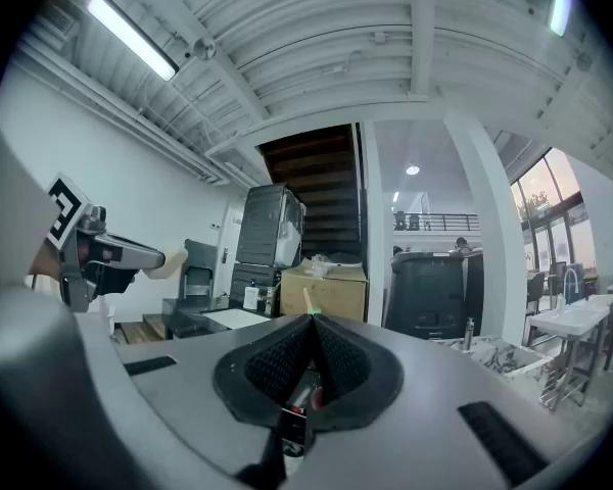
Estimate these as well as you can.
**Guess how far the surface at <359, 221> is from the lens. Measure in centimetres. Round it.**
Close to 246 cm.

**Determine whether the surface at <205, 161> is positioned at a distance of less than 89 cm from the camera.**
no

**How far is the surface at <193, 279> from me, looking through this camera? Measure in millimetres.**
2243 mm or so.

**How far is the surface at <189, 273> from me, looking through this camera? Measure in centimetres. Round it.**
Its depth is about 218 cm.

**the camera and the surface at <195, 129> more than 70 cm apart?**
yes

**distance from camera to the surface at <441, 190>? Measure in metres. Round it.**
About 3.82 m.

